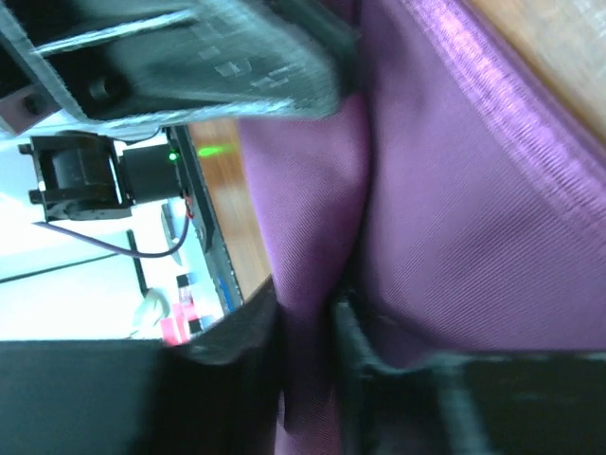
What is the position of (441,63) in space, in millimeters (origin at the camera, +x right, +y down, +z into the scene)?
(27, -35, 76)

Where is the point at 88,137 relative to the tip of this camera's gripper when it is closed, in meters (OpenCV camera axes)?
(-0.220, -0.113, 0.218)

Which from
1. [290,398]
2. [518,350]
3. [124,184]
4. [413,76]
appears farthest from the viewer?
[124,184]

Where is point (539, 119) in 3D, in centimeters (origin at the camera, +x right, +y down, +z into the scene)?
(3.8, -1.9, 6.1)

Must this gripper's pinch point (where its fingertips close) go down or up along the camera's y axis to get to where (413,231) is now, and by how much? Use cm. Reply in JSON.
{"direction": "up", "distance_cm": 1.8}

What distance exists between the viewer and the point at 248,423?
7.2 centimetres

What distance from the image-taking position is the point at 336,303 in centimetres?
10.9

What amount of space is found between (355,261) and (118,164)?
0.35 m

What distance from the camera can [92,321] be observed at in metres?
2.04

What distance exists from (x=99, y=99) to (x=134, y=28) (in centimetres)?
3.1

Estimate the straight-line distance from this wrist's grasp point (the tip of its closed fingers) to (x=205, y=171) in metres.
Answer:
0.25

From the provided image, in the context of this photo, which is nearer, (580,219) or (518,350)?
(518,350)

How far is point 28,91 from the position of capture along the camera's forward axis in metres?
0.11

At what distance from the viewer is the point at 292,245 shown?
10.3cm

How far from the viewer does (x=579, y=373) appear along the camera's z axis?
0.106 feet

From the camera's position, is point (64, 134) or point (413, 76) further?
point (64, 134)

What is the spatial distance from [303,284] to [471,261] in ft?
0.15

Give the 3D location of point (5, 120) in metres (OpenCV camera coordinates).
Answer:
(-0.087, -0.032, 0.105)

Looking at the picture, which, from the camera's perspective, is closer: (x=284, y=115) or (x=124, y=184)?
(x=284, y=115)

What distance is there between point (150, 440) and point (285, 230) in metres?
0.07

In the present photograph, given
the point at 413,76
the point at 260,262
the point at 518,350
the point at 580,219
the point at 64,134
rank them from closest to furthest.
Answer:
the point at 518,350 < the point at 580,219 < the point at 413,76 < the point at 260,262 < the point at 64,134

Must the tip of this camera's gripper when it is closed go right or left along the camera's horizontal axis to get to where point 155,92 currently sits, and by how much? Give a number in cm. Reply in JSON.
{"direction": "left", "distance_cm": 4.3}

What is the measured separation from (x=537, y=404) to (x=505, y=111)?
5.3 cm

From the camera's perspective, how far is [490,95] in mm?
68

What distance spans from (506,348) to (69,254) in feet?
8.29

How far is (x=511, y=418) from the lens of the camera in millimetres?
30

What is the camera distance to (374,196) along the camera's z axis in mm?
106
